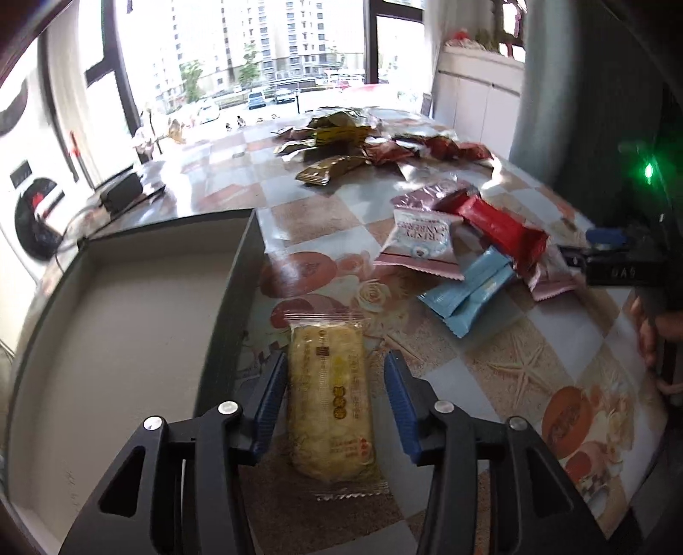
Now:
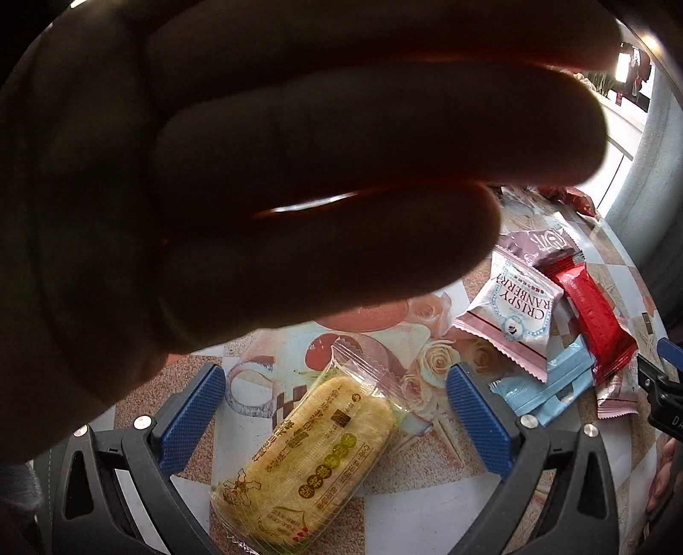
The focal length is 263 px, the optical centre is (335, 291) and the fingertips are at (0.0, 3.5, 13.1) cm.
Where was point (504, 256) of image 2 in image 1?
[403, 210]
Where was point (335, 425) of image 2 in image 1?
[322, 357]
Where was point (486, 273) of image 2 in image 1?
[394, 227]
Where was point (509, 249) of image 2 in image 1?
[408, 204]
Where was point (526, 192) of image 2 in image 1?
[420, 160]
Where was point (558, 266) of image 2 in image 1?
[456, 203]
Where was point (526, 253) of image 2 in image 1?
[423, 203]
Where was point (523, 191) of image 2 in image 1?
[418, 160]
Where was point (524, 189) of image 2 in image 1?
[418, 158]
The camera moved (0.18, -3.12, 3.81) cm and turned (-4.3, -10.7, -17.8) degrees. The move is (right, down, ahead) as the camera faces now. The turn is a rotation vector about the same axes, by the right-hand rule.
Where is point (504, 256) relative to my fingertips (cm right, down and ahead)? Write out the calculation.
In image 1: (403, 210)
Lens distortion: large, but it mostly cancels out here
With the camera's turn undone = (403, 210) rotated by (4.3, 10.7, 17.8) degrees = (488, 216)
Shift in y = 216 - 256 = -40 px
Pixels from centre = 216 - 291 = -75 px
Depth = (focal length * move down - pixels from centre * move ahead) / shift = (263 * (-3.12) - (-75) * 3.81) / (-40) = (-820.56 - (-285.75)) / (-40) = -534.81 / (-40) = 13.4 cm
Right of the camera ~ 10.3 cm
Down from the camera ~ -2.1 cm
From the fingertips = (right, down, depth) - fingertips = (10.3, -2.1, 13.4) - (0.0, 3.5, 13.1) = (10.3, -5.6, 0.3) cm
Between the fingers? no
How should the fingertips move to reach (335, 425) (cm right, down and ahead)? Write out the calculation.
In image 1: (322, 357)
Lens distortion: too large to triangulate
Depth ~ 8.7 cm
Right of the camera ~ 0.0 cm
Down from the camera ~ 4.9 cm
From the fingertips = (right, down, depth) - fingertips = (0.0, 4.9, 8.7) - (0.0, 3.5, 13.1) = (0.0, 1.4, -4.4) cm
Between the fingers? maybe
